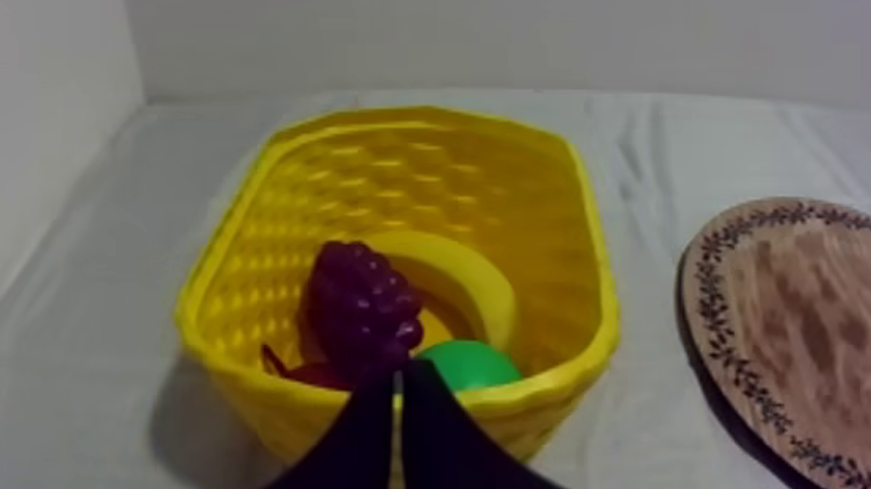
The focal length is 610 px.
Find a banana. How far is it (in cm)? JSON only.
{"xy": [446, 270], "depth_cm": 38.0}
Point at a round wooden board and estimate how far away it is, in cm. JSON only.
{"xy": [794, 267], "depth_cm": 39.8}
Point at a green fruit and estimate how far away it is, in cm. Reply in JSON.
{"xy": [473, 365], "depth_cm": 29.0}
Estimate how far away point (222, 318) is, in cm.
30.7
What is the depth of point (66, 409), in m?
0.355
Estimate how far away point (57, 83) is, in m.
0.525
